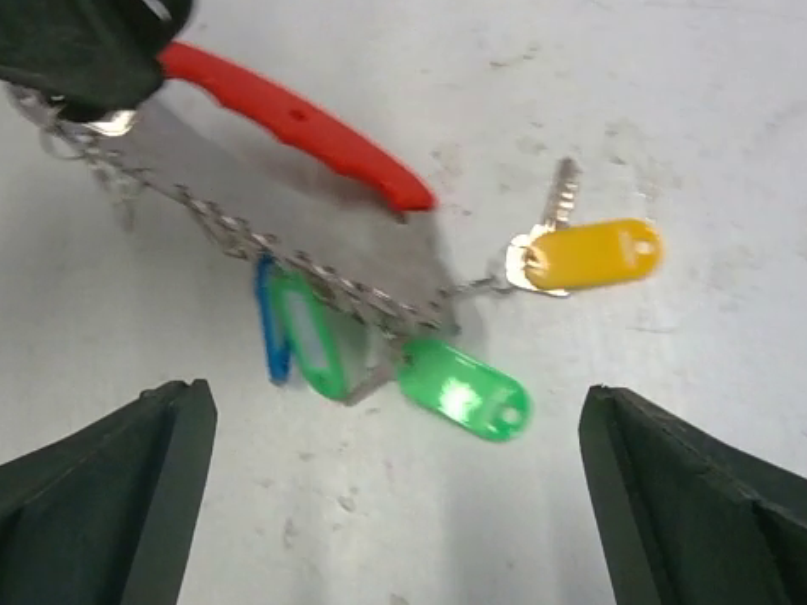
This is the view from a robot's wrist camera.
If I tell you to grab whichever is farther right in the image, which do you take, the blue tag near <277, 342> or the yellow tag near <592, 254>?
the yellow tag
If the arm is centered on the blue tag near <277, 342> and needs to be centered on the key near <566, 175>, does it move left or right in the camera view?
right
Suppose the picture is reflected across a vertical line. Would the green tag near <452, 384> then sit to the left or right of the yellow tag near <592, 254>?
right
